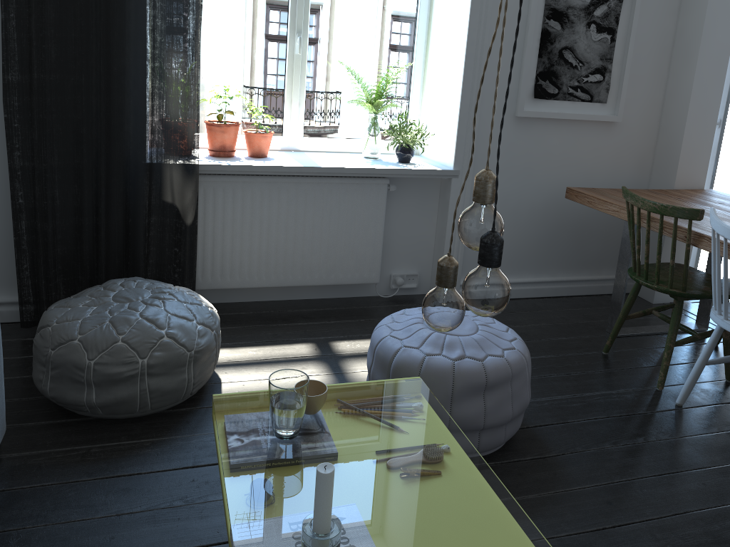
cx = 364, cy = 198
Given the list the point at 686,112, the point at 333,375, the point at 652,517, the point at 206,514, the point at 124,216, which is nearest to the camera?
the point at 206,514

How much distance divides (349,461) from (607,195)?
26.6 ft

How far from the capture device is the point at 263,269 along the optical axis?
3.26 m

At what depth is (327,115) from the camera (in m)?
3.65

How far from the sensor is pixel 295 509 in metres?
10.1

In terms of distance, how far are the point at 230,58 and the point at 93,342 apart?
1.81 meters

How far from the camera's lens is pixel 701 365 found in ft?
8.39

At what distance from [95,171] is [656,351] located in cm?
281

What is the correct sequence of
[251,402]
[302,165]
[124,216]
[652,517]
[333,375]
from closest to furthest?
[652,517] → [333,375] → [124,216] → [302,165] → [251,402]

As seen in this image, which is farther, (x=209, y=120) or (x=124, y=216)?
(x=209, y=120)

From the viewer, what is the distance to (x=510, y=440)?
7.48ft

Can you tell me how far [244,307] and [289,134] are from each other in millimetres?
1010

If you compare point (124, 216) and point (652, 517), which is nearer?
point (652, 517)

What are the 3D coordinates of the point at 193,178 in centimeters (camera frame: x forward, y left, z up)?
(286, 78, 9)

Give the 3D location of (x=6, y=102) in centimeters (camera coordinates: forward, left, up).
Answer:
(261, 149, 40)

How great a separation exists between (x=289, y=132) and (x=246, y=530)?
8.81 metres

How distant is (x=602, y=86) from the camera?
3592 mm

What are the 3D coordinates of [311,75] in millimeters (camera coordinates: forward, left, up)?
(3572, 306, 704)

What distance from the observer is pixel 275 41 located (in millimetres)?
3474

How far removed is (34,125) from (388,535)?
8.93 m

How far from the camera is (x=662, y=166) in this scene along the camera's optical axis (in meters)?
3.75

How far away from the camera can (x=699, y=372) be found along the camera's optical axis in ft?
8.42
